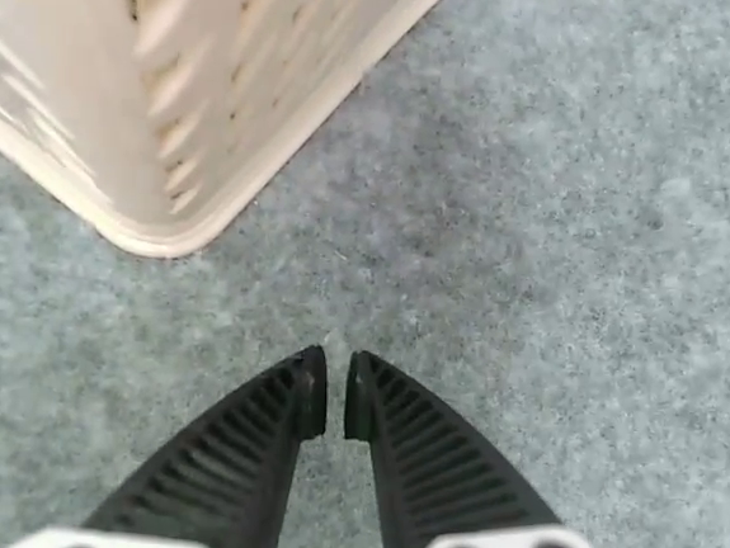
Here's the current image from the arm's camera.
> The spot at pixel x=378, y=14 to the spot at pixel x=641, y=223, how far? Use centimeters.
10.5 cm
> Report the depth value at the spot at pixel x=565, y=151. Use centimeters.
18.6 cm
> I'd like the distance from the camera to the spot at pixel x=295, y=197. Use centimeters.
16.0 cm
> Between the spot at pixel x=295, y=197 and the spot at pixel x=447, y=516, what's the distance? Use centimeters.
9.9 cm
